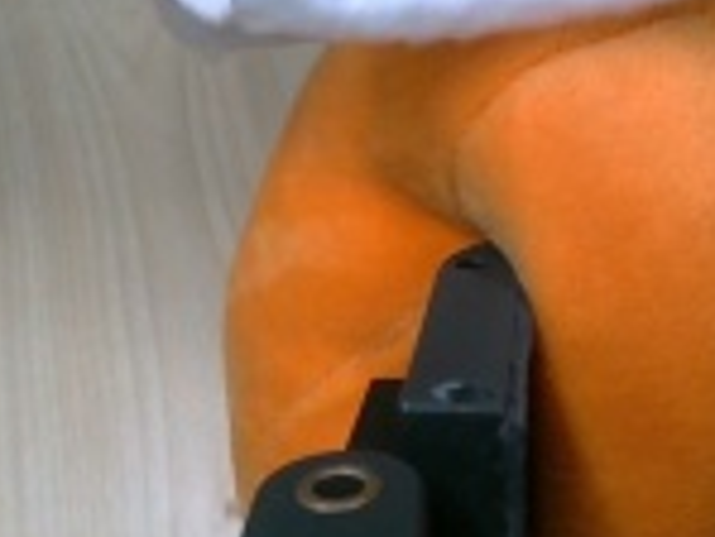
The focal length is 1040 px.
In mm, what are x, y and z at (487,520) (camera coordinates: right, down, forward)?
(9, 18, 74)

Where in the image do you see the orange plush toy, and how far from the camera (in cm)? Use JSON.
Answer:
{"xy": [669, 294], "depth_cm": 8.0}

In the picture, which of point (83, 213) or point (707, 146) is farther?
point (83, 213)

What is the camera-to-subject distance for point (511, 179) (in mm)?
87

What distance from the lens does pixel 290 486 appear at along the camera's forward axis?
7.1 centimetres

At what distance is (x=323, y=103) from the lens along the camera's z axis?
0.404ft

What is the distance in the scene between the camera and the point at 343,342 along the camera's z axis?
11.3 cm

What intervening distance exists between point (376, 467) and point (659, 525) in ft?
0.088

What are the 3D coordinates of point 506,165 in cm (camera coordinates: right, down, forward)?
(1.3, -0.9, 8.7)

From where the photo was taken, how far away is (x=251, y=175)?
0.283 meters

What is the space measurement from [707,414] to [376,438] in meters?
0.027

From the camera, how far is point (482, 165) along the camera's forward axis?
9.0cm

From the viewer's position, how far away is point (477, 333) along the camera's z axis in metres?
0.083

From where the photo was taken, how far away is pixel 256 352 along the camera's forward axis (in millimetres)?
124

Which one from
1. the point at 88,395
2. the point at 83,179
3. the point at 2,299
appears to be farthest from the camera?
the point at 83,179

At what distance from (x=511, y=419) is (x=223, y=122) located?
0.235 m

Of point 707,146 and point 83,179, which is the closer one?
point 707,146
